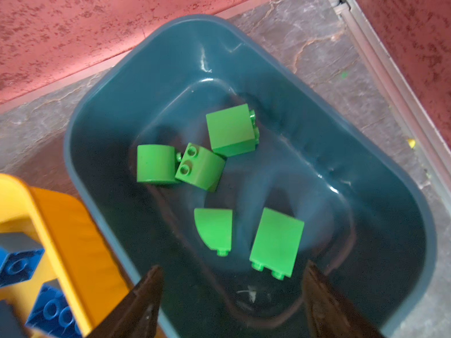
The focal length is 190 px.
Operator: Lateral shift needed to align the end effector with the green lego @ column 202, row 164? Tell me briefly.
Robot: 2.3 centimetres left or so.
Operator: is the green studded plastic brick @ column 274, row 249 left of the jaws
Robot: No.
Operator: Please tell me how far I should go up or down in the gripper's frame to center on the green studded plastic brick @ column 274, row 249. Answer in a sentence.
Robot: Move the gripper 2.9 centimetres down.
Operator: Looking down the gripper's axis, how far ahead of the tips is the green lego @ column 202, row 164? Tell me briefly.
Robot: 9.2 centimetres along the approach axis.
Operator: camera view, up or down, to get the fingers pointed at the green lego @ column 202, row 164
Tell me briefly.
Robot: Up in the wrist-cam view.
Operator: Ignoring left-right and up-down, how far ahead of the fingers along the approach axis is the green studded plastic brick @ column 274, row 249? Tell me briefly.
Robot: Around 4.1 centimetres forward.
